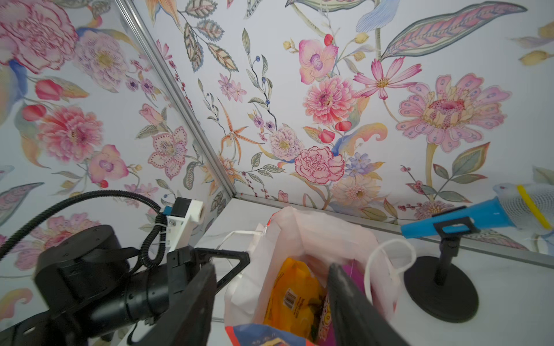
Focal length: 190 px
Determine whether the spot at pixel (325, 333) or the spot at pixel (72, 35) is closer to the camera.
spot at pixel (325, 333)

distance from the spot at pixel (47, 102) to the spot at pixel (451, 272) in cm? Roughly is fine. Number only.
96

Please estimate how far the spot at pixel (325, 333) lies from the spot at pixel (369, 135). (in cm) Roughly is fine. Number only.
38

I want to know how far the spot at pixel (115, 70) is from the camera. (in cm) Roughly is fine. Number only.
55

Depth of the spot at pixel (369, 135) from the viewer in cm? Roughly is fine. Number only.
46

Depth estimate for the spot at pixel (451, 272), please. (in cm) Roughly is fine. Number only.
40

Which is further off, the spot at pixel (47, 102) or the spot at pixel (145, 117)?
spot at pixel (145, 117)

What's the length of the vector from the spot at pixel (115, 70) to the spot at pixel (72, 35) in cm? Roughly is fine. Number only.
10

